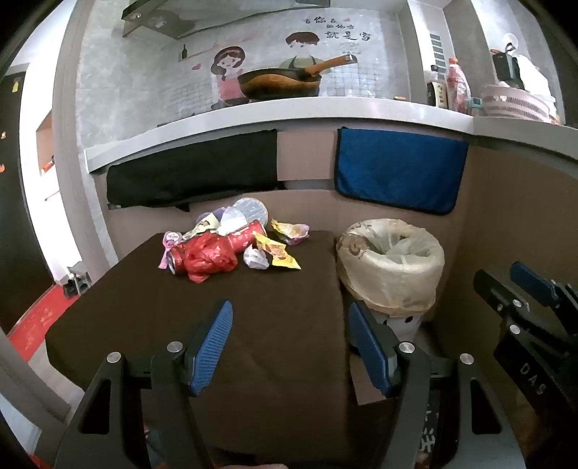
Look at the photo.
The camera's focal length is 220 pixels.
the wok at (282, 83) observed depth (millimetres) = 579
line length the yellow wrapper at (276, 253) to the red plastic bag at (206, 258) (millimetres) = 142
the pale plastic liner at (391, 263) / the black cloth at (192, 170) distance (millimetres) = 550
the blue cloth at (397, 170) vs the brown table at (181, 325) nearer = brown table
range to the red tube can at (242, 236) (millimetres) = 492
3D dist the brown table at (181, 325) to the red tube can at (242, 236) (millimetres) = 245
